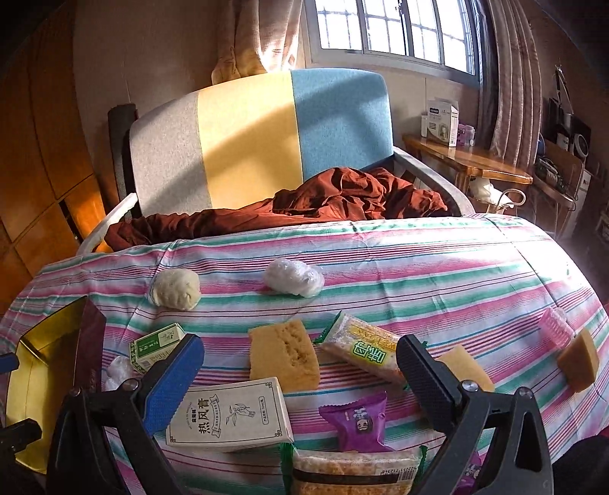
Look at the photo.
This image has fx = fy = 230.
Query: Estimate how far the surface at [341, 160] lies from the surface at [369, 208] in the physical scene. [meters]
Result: roughly 0.37 m
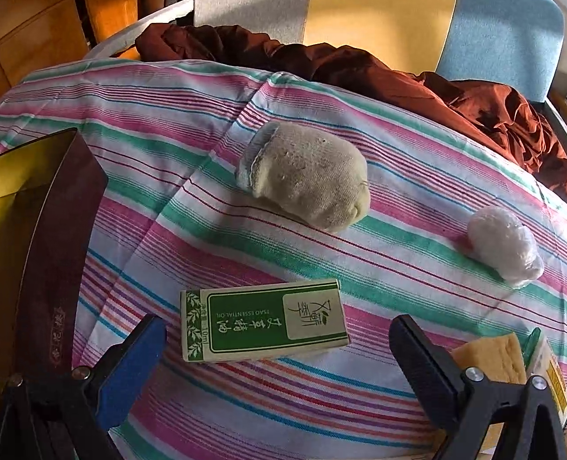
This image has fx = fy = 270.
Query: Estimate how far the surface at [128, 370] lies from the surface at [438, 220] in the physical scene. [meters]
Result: roughly 0.21 m
